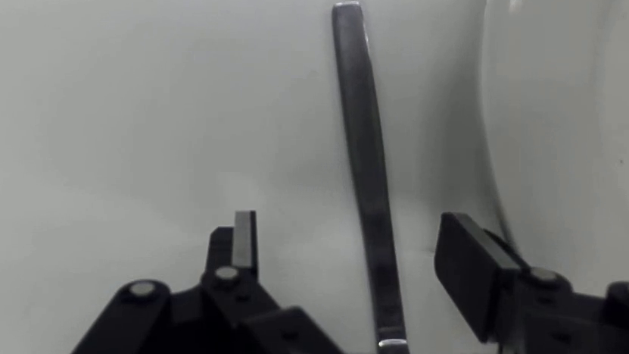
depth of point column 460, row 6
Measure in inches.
7.4in from the camera.
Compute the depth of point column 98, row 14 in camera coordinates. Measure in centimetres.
About 17.4cm.
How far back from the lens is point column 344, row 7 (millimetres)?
About 184mm.
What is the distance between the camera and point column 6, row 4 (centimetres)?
It's 17.1cm away.
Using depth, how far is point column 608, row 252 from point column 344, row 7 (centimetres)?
Approximately 11.5cm.
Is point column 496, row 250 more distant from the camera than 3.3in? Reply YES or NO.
YES
